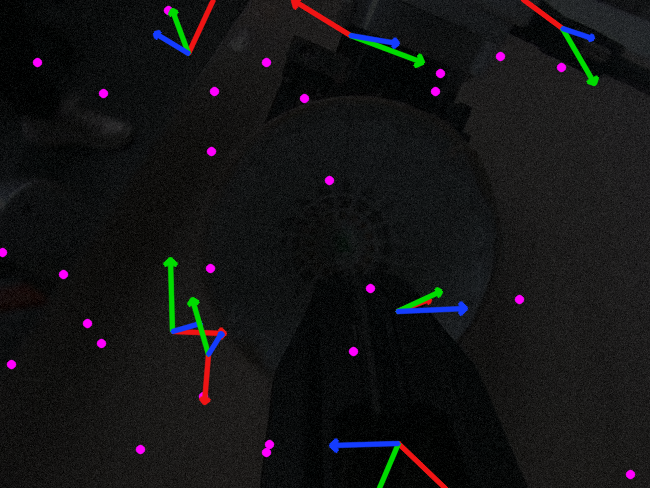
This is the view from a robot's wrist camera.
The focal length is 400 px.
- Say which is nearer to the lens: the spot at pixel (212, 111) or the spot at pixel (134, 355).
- Looking at the spot at pixel (212, 111) and the spot at pixel (134, 355), what sits nearer the lens is the spot at pixel (134, 355).
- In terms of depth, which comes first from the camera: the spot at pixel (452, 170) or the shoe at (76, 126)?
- Of the spot at pixel (452, 170) and the shoe at (76, 126), the one in front from the camera's view is the spot at pixel (452, 170).
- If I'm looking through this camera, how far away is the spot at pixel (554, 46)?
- The picture puts the spot at pixel (554, 46) at a depth of 11.7cm.
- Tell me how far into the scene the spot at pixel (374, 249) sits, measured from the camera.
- The z-distance from the camera to the spot at pixel (374, 249) is 11.9cm.
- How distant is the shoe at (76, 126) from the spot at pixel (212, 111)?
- The spot at pixel (212, 111) and the shoe at (76, 126) sit about 117.7cm from each other.
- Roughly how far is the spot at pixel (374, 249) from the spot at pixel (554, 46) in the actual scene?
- distance from the spot at pixel (374, 249) to the spot at pixel (554, 46) is roughly 8.1cm
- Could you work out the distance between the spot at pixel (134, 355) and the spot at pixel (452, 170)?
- The straight-line distance between the spot at pixel (134, 355) and the spot at pixel (452, 170) is 15.3cm.
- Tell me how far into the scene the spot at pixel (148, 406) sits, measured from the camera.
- The camera sees the spot at pixel (148, 406) at a depth of 16.7cm.
